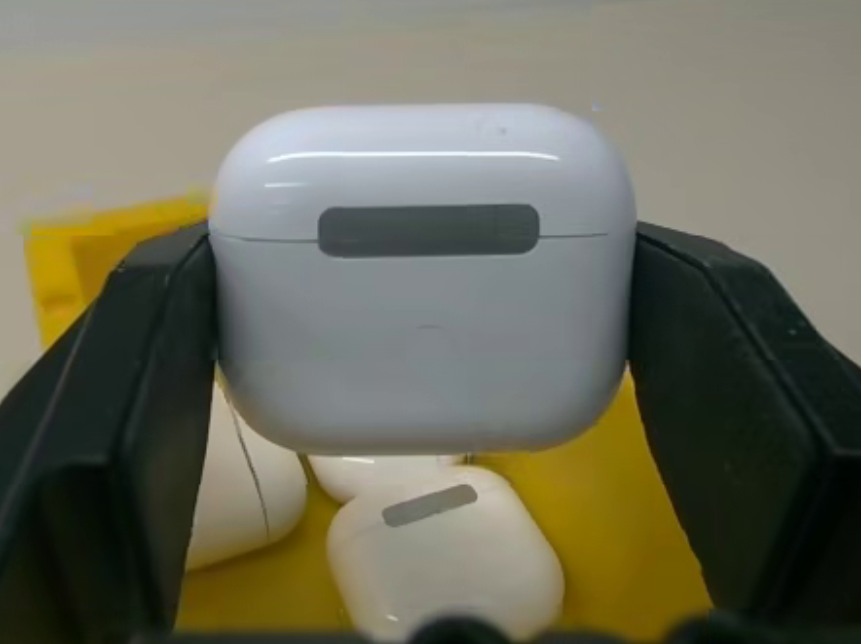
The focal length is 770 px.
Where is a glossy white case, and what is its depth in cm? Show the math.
Pixel: (449, 543)
Edges: (330, 559), (552, 549)
Span in the image = sqrt((552 - 330)^2 + (559 - 549)^2) = 222 px
Actual span ≈ 5.2 cm
Depth = focal length * actual span / span in the image = 770 * 5.2 / 222 = 18.0 cm
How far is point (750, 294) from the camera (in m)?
0.073
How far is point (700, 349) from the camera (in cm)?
7.5
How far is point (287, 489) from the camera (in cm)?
18.9
